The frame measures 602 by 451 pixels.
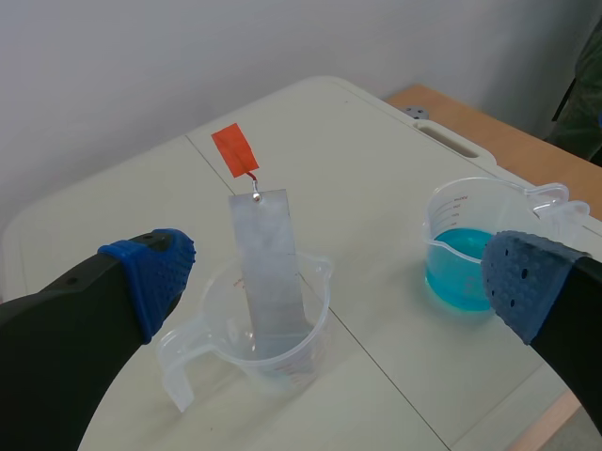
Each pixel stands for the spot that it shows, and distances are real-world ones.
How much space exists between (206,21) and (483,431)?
0.68m

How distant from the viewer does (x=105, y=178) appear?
1.722ft

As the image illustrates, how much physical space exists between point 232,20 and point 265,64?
102 millimetres

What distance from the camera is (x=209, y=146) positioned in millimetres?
542

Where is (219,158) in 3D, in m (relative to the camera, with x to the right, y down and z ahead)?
(-0.119, -0.106, 0.519)

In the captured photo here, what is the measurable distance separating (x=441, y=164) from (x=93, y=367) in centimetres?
44.5

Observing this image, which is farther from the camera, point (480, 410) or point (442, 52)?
point (442, 52)

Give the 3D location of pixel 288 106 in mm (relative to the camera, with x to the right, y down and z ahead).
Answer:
(-25, -201, 583)

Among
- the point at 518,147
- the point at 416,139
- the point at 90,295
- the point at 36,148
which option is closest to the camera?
the point at 90,295

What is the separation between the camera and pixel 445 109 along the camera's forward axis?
895 mm

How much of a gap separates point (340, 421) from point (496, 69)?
121.1 cm

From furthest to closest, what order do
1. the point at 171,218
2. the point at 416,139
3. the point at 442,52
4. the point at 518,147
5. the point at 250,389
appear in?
1. the point at 442,52
2. the point at 518,147
3. the point at 416,139
4. the point at 171,218
5. the point at 250,389

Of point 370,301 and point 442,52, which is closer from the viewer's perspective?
point 370,301

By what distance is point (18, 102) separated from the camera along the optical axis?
0.54 meters

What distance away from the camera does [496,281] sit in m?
0.10

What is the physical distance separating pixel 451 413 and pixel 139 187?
0.45 m

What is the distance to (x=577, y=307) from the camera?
7.5 centimetres

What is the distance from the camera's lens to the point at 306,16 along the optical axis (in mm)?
701

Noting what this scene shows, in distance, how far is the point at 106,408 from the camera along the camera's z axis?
12.06 inches

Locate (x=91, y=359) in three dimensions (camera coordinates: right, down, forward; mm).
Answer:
(-44, 26, 76)

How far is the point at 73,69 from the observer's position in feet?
1.82

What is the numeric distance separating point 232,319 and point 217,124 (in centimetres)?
37.7

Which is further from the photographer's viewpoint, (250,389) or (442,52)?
(442,52)
